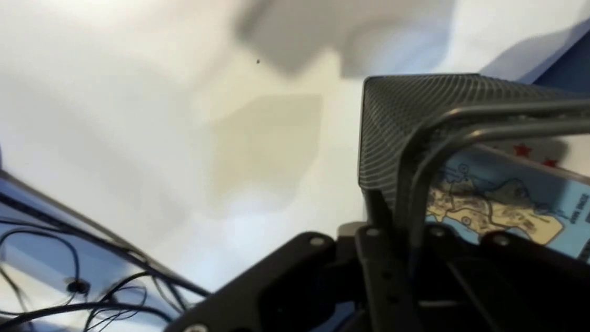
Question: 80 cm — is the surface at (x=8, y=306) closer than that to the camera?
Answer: Yes.

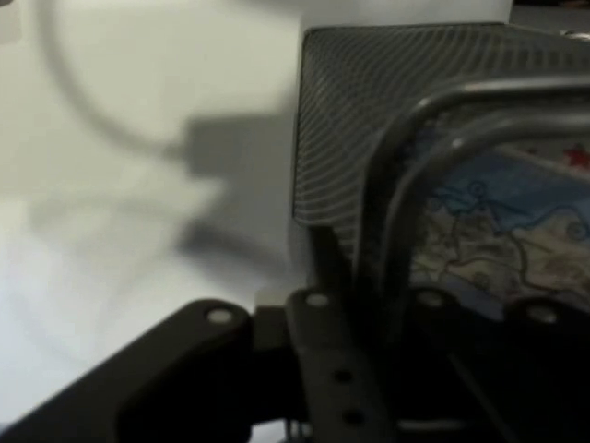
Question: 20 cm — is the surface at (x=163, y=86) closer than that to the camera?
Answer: No.

